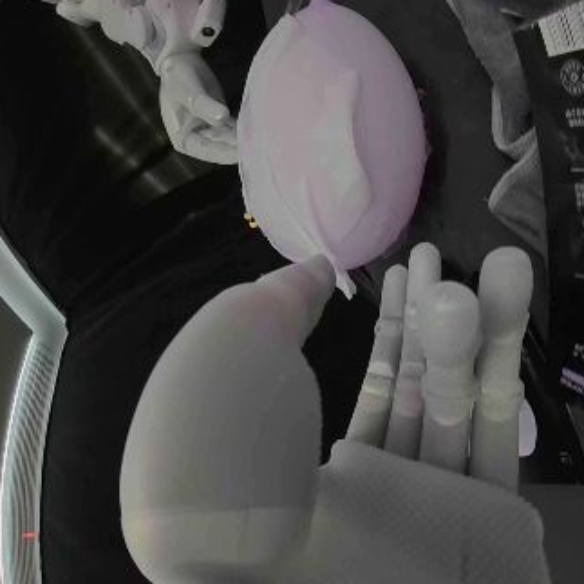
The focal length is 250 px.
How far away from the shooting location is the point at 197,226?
1260mm

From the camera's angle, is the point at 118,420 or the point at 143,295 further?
the point at 143,295

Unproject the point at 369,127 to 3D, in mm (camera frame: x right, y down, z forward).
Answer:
(43, -80, 131)

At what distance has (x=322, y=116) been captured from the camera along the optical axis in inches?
5.23

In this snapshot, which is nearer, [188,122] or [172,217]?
[188,122]

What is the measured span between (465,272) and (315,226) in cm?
14.5

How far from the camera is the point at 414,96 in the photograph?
138 mm

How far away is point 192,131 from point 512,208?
14.72 inches

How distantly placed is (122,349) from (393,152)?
1.23 meters

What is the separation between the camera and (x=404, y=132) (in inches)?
5.31

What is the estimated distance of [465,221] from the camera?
0.561 feet

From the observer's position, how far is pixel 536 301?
11.6 centimetres

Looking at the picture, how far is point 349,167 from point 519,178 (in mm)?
99

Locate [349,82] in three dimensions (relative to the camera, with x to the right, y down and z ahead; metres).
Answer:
(0.029, -0.097, 0.120)

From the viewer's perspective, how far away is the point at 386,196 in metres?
0.15

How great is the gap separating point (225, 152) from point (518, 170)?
321mm

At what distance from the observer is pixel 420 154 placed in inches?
5.81

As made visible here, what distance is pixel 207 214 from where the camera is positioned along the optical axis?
1.29 m

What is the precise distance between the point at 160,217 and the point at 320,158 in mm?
1377

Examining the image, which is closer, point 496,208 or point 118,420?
point 496,208

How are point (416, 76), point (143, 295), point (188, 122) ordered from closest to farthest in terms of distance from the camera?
point (416, 76) → point (188, 122) → point (143, 295)

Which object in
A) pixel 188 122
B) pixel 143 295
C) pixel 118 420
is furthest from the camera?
pixel 143 295

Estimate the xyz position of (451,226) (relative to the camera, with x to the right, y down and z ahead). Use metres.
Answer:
(0.142, -0.052, 0.191)
